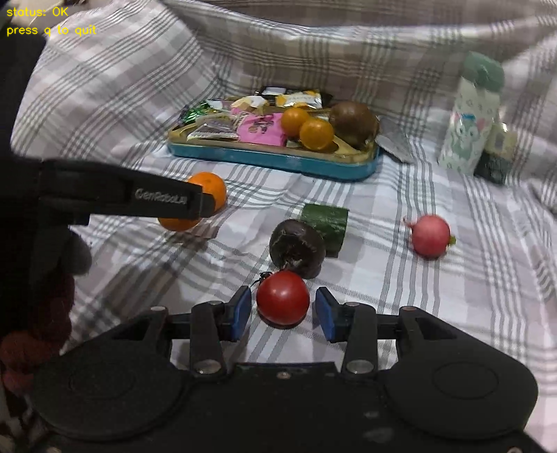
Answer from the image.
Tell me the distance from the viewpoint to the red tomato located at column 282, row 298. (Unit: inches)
5.0 inches
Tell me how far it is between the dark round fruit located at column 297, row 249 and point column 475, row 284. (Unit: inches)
6.2 inches
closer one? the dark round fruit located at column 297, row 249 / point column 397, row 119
the dark round fruit located at column 297, row 249
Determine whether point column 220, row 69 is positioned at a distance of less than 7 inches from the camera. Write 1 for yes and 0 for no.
0
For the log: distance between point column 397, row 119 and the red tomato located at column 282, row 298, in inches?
15.5 inches
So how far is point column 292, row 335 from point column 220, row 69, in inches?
19.8 inches
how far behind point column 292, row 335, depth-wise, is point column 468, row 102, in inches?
3.5 inches
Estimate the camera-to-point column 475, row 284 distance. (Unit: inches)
6.9 inches
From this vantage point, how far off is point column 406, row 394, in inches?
1.7 inches
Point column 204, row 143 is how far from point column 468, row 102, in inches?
14.0 inches
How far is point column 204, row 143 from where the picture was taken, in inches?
12.4 inches
